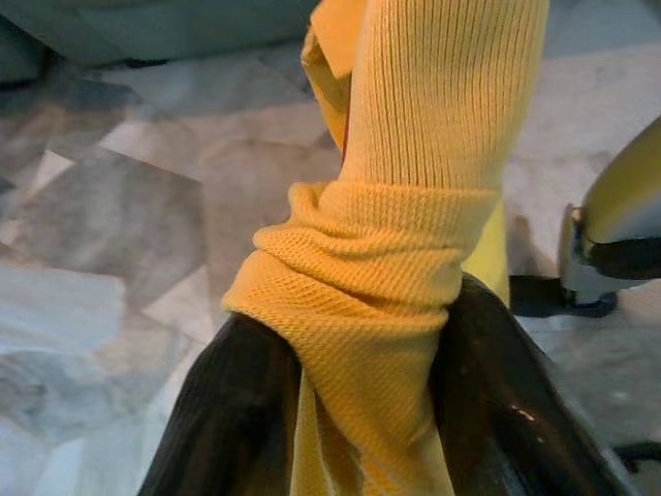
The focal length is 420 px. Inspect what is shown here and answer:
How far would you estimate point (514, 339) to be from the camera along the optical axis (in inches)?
2.42

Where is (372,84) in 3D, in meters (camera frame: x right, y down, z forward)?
(0.007, -0.029, 0.073)

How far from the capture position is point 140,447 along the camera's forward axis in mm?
774

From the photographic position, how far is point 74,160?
3.307ft

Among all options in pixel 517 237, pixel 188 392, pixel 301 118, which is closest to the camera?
pixel 188 392

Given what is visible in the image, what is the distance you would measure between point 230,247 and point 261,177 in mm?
164

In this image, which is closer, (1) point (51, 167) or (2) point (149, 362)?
(2) point (149, 362)

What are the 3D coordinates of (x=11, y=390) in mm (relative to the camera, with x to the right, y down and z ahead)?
(-679, 301, 874)

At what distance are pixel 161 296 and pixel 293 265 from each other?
0.864 m

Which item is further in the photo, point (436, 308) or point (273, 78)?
point (273, 78)

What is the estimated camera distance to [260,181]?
2.909 ft

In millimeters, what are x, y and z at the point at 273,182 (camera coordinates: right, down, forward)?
(-127, -138, 880)

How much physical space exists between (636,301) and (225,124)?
0.864 meters

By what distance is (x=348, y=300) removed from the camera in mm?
66

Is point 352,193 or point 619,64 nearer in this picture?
point 352,193

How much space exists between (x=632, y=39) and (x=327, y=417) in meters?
1.099

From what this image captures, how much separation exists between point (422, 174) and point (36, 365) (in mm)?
1063

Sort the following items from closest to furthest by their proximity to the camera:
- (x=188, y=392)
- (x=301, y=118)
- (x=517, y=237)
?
(x=188, y=392) < (x=517, y=237) < (x=301, y=118)

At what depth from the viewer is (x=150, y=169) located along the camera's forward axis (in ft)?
3.123

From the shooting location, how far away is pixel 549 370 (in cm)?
6.0

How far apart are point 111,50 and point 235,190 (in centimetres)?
46.0

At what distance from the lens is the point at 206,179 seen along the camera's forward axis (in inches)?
36.01

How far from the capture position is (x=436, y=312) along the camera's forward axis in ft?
0.228
